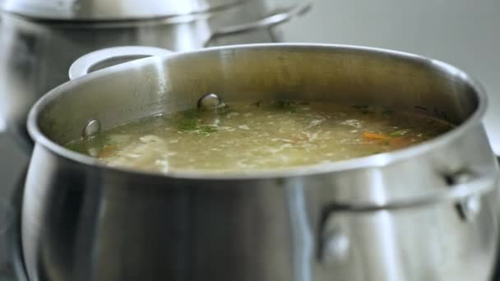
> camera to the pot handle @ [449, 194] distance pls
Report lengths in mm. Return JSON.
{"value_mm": 594}
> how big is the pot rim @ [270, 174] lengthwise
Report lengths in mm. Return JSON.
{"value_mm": 236}
